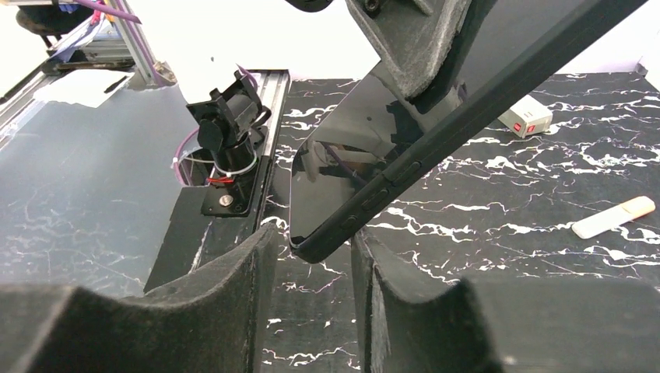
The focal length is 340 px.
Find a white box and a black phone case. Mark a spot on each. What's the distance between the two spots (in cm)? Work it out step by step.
White box: pixel (525, 118), depth ~ 53.5 cm
Black phone case: pixel (597, 15), depth ~ 8.0 cm
Gap across the image ~ 25.8 cm
Depth gap = 53.5 - 8.0 = 45.5 cm
Straight-line distance = sqrt(gap across the image**2 + depth gap**2) = sqrt(25.8**2 + 45.5**2) = 52.3 cm
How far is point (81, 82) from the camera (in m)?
0.724
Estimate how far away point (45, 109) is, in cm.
68.5
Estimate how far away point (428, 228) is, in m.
0.443
